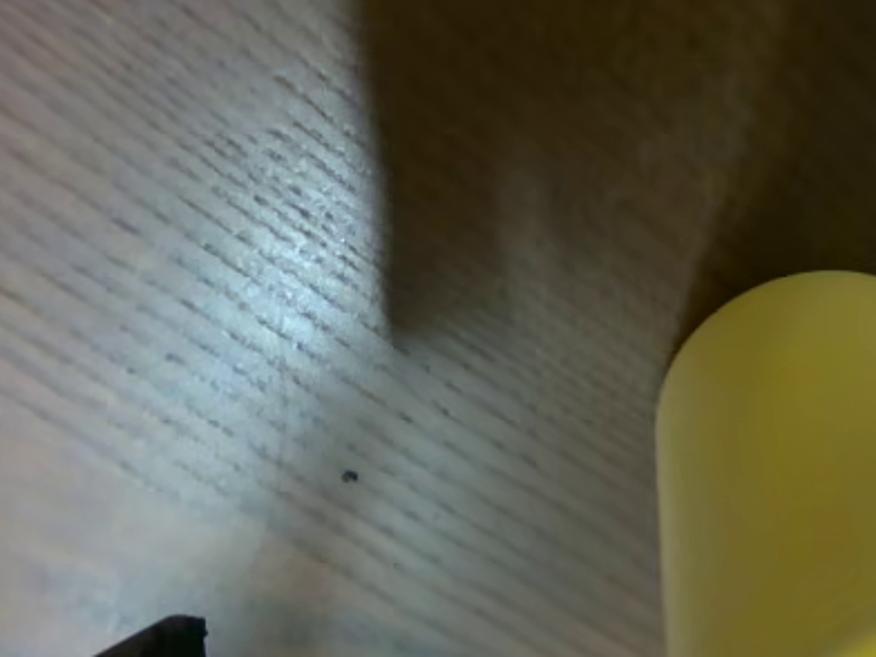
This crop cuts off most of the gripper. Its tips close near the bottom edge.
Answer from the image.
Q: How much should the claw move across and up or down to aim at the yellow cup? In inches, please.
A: right: 1.5 / up: 1.2
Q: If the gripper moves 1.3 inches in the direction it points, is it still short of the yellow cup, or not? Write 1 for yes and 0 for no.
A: 0
